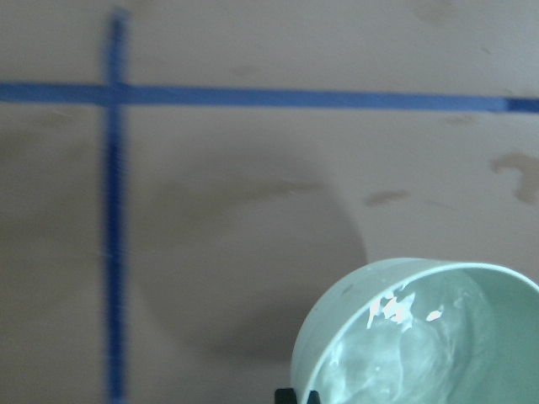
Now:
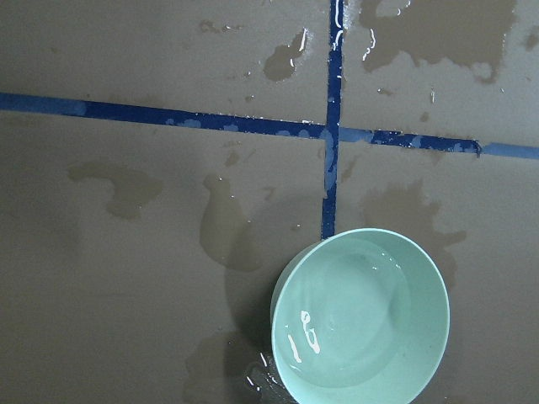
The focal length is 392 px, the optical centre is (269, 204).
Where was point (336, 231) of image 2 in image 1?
out of view
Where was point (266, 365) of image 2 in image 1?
out of view
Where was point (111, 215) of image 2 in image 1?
[524, 200]
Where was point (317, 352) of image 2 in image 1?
out of view
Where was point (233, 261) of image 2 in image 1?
out of view
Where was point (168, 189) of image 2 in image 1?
out of view
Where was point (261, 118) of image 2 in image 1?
out of view
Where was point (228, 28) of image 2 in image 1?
out of view
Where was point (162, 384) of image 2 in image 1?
out of view
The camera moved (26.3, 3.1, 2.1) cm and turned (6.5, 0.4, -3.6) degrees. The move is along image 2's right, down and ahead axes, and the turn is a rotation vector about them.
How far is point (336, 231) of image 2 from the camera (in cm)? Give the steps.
In image 1: out of view, so can't triangulate
Estimated depth ~ 27.8 cm
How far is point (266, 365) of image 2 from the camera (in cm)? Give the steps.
In image 1: out of view, so can't triangulate
Estimated depth ~ 26.7 cm
